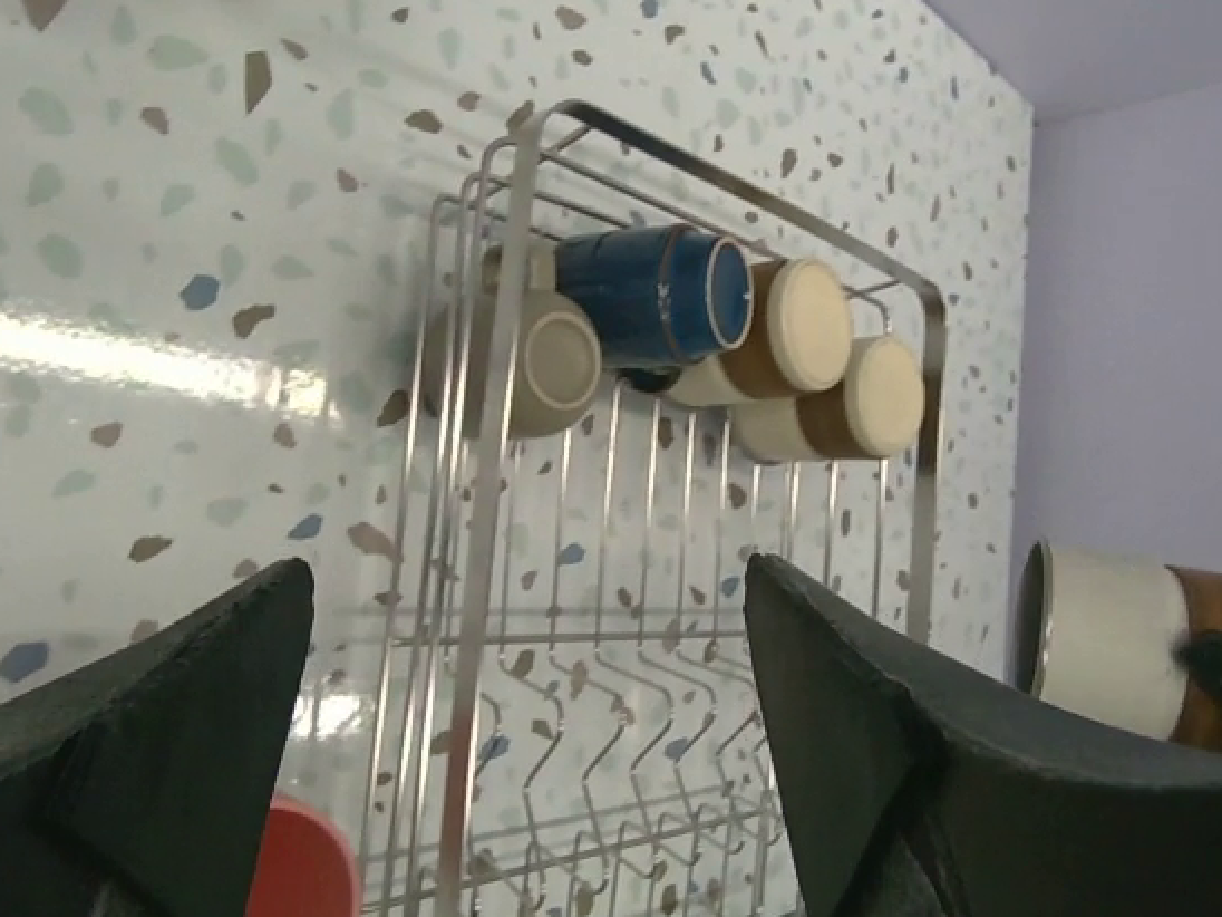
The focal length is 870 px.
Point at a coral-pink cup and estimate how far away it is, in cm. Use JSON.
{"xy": [304, 904], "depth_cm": 27.0}
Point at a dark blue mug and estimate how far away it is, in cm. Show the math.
Pixel: (665, 291)
Opposite edges: (654, 226), (654, 367)
Apparent size = 367 - 226 = 141 px
Actual size: about 6.1 cm
Distance from the camera = focal length * actual size / apparent size = 870 * 6.1 / 141 = 37.6 cm
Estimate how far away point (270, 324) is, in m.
0.354
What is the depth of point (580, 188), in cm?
46.5
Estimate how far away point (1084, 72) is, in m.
0.800
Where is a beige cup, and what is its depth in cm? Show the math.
Pixel: (864, 418)
Opposite edges: (758, 459), (920, 374)
Apparent size = sqrt((920 - 758)^2 + (459 - 374)^2) = 183 px
Actual size: about 10.0 cm
Distance from the camera = focal length * actual size / apparent size = 870 * 10.0 / 183 = 47.5 cm
